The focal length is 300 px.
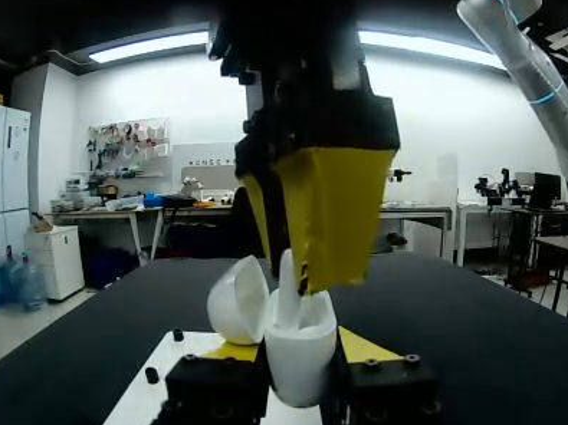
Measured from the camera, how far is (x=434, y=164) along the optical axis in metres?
3.048

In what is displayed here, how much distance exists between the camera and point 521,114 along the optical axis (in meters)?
2.999

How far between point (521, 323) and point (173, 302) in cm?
49.2

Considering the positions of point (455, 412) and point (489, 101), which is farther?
point (489, 101)

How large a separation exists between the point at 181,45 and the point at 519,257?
14.325ft

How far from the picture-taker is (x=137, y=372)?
238mm

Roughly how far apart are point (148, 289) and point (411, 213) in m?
2.237

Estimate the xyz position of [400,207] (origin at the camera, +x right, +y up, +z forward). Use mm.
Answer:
(948, 43, 2351)

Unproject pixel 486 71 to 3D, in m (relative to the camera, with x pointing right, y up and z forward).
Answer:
(2.608, 1.884, 2.997)

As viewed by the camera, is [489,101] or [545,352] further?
[489,101]

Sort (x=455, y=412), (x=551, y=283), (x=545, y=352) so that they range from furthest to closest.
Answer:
(x=551, y=283) → (x=545, y=352) → (x=455, y=412)

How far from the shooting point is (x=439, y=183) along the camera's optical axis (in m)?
2.750

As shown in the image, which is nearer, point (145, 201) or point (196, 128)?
point (145, 201)

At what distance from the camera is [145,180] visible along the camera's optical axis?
3.116m

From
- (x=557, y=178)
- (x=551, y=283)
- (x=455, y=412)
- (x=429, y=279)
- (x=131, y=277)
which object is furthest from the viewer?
(x=557, y=178)

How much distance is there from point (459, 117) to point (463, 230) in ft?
4.635

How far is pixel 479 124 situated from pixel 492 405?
3814mm

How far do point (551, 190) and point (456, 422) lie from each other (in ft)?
9.928

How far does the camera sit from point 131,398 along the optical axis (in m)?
0.188

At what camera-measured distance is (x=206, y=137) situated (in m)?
3.094

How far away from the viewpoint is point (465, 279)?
479 millimetres

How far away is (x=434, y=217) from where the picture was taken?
238.4cm

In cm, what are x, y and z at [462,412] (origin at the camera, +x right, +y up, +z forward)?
(13.5, -15.6, 16.6)
